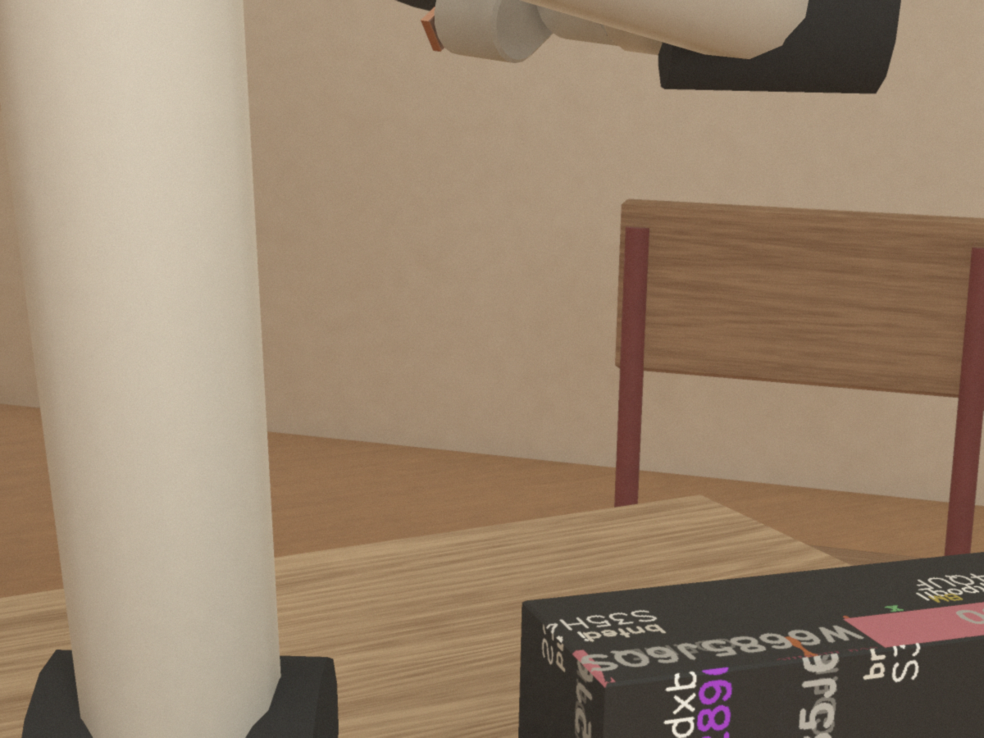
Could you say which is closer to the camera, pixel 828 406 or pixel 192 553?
pixel 192 553

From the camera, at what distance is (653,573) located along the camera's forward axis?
0.990m

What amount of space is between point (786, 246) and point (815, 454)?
1.950 m

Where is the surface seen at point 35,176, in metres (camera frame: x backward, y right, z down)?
(-0.388, -0.114, -0.048)

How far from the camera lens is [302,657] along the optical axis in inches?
20.01

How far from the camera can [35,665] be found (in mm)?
831

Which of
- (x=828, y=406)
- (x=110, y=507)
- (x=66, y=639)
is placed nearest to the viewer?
(x=110, y=507)

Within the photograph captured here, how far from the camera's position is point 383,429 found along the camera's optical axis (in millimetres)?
3916

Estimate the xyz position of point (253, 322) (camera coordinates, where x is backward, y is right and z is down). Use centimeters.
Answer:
(-43.0, -6.6, -1.3)

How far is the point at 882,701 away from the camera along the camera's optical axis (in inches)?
15.64

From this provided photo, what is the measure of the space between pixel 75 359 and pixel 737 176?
3.220 meters

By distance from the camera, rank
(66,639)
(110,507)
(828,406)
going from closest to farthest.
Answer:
1. (110,507)
2. (66,639)
3. (828,406)

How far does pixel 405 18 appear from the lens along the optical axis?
144.93 inches

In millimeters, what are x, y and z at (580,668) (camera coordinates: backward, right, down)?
(-384, 22, 74)

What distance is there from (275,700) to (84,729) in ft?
0.191

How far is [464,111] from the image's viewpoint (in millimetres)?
3685

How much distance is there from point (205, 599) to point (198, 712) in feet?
0.129

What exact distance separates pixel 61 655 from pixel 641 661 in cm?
21.6

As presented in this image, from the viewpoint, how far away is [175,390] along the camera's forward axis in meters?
0.412

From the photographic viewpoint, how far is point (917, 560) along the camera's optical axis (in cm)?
46.0

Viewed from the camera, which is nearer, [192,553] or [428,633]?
[192,553]

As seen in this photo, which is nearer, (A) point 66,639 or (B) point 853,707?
(B) point 853,707

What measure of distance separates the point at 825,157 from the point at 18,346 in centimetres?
217.7
